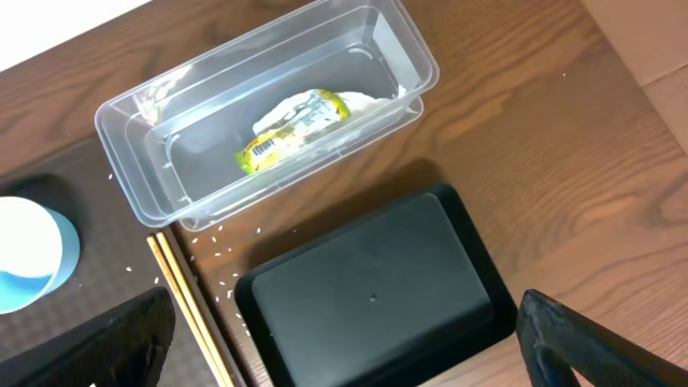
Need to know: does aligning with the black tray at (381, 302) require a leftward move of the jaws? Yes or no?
no
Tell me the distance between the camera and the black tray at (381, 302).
407 mm
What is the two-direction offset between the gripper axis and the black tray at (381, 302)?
right by 45 mm, then down by 215 mm
